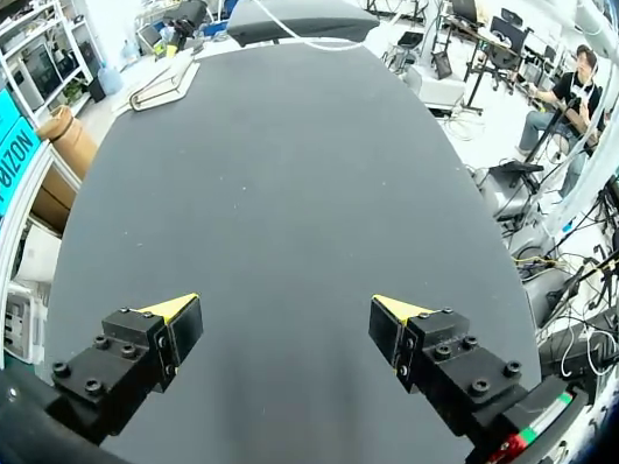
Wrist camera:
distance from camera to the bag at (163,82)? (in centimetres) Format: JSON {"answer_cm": 41}
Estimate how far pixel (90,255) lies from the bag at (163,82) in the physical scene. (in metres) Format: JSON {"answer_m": 0.42}
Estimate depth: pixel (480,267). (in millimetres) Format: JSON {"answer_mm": 256}
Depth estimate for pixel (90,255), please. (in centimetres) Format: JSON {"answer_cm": 25}
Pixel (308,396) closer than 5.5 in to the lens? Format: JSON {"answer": false}
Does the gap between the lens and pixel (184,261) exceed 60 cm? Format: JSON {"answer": false}
